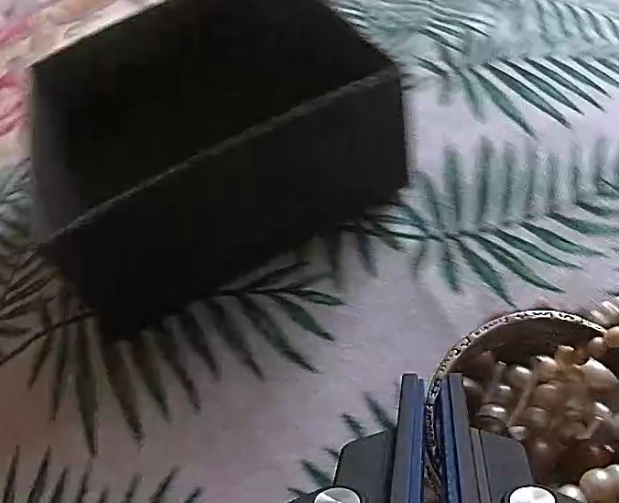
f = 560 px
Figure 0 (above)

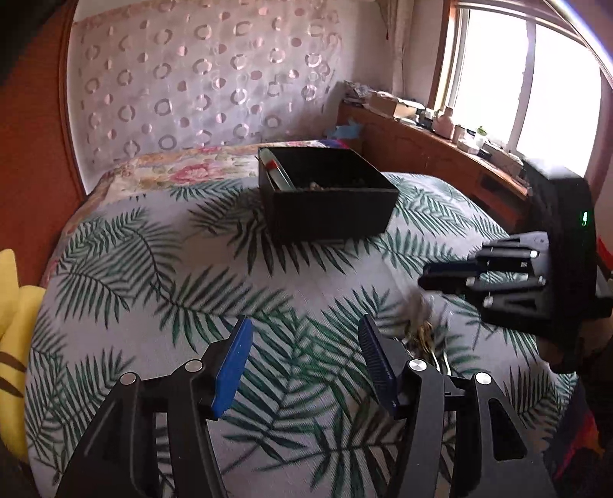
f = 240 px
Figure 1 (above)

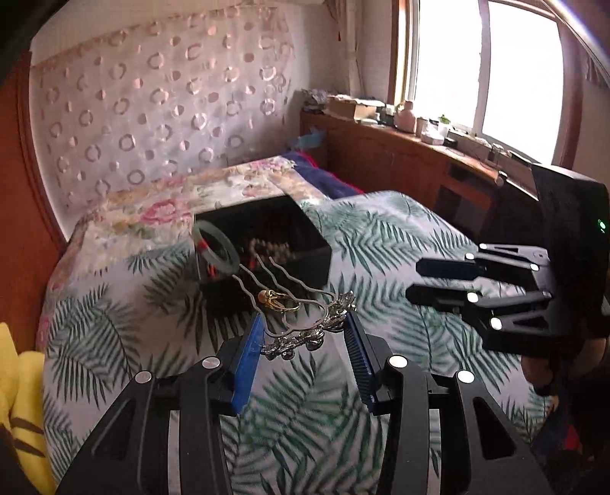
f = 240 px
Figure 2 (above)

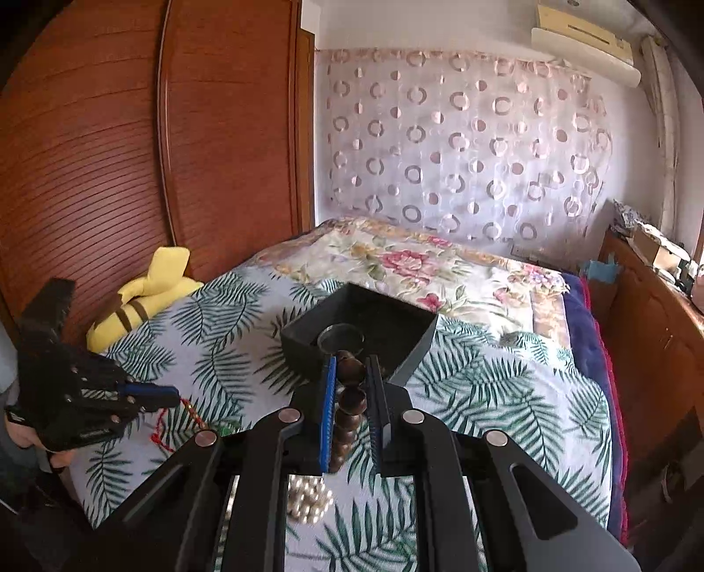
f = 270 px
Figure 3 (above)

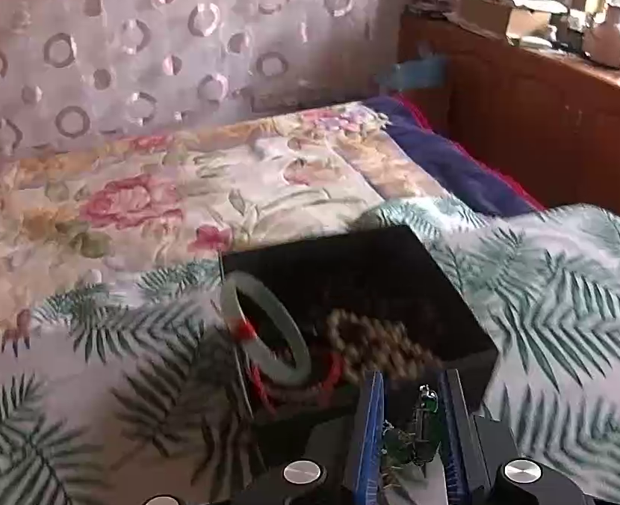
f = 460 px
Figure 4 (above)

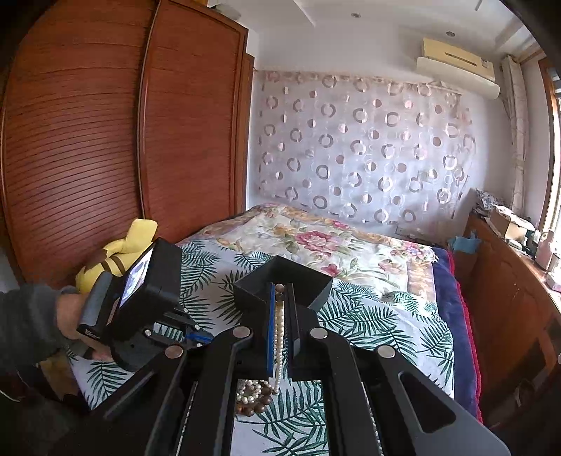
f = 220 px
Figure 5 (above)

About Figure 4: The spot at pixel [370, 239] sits 11.8 inches from the camera.
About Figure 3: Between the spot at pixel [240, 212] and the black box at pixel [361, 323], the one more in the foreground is the black box at pixel [361, 323].
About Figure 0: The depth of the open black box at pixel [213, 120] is 10.3 inches.
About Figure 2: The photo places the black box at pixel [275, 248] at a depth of 10.7 inches.
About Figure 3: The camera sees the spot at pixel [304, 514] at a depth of 6.2 inches.
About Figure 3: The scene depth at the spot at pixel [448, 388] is 10.9 inches.
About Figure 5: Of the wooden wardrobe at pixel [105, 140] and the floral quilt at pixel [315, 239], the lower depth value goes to the wooden wardrobe.
